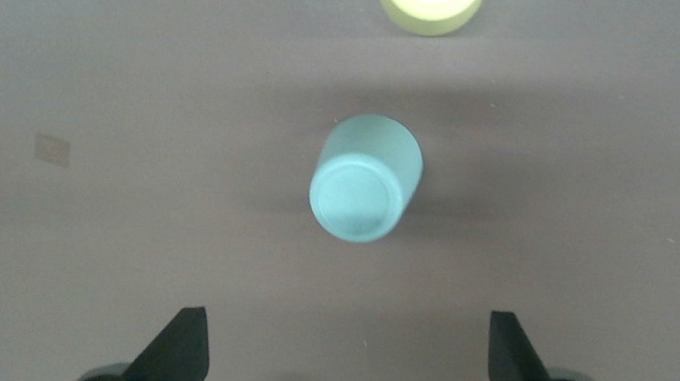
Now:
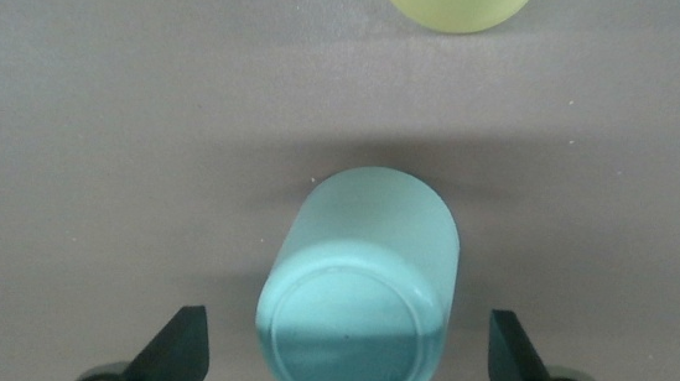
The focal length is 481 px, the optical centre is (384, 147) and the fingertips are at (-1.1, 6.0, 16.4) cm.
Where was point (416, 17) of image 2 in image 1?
[402, 24]
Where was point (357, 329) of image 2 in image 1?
[360, 199]
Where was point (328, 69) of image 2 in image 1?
[346, 53]
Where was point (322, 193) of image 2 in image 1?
[341, 129]
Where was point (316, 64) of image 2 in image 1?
[338, 49]
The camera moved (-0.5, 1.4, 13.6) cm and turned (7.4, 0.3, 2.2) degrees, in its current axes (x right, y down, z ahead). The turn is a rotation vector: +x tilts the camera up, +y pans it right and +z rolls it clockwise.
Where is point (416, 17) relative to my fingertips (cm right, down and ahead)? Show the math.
Same point in image 1: (402, 24)
Lens distortion: small
Without the rotation = (402, 24) rotated by (-7.4, -0.3, -2.2) degrees = (396, 88)
Shift in y = 88 − 17 = 71 px
Pixels from centre = 88 − 147 = -59 px
Depth = (focal length × move down − pixels from centre × move ahead) ÷ shift = (481 × 1.4 − (-59) × 13.6) ÷ 71 = (673.4 − (-802.4)) ÷ 71 = 1475.8 ÷ 71 = 20.8 cm
Right of the camera = (x − centre x) × depth ÷ focal length = (416 − 384) × 20.8 ÷ 481 = 1.4 cm
Down from the camera = (y − centre y) × depth ÷ focal length = (17 − 147) × 20.8 ÷ 481 = -5.6 cm
Offset = (right, down, depth) − fingertips = (1.4, -5.6, 20.8) − (-1.1, 6.0, 16.4) = (2.5, -11.6, 4.4) cm
Would closing now pinch that exact spot? no
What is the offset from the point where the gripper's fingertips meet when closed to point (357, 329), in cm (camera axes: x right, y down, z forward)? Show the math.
Same point in image 1: (360, 199)
Lens distortion: small
Without the rotation = (360, 199) rotated by (-7.4, -0.3, -2.2) degrees = (360, 264)
Shift in y = 264 − 329 = -65 px
Pixels from centre = 264 − 147 = 117 px
Depth = (focal length × move down − pixels from centre × move ahead) ÷ shift = (481 × 1.4 − 117 × 13.6) ÷ (-65) = (673.4 − 1591.2) ÷ (-65) = -917.8 ÷ (-65) = 14.1 cm
Right of the camera = (x − centre x) × depth ÷ focal length = (357 − 384) × 14.1 ÷ 481 = -0.8 cm
Down from the camera = (y − centre y) × depth ÷ focal length = (329 − 147) × 14.1 ÷ 481 = 5.3 cm
Offset = (right, down, depth) − fingertips = (-0.8, 5.3, 14.1) − (-1.1, 6.0, 16.4) = (0.3, -0.7, -2.3) cm
Would closing now pinch that exact spot? yes
